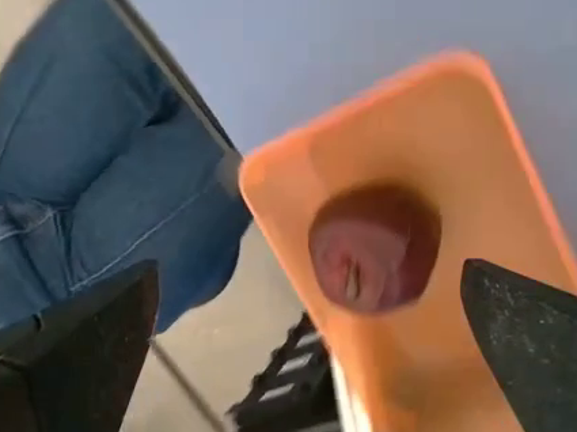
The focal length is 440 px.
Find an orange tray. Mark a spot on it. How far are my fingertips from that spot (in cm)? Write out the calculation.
Where the fingertips would meet: pixel (309, 275), depth ≈ 10.9 cm
Orange tray: pixel (422, 135), depth ≈ 23.6 cm
Forward = object depth − fingertip depth = 23.6 − 10.9 = 12.7 cm
Right of the fingertips ≈ 7.4 cm
Down from the fingertips ≈ -5.4 cm
Total distance = √(forward² + right² + down²) = √(12.7² + 7.4² + (-5.4)²) = 15.7 cm
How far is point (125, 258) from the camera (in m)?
0.48
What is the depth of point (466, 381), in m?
0.24
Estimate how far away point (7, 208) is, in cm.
50.6
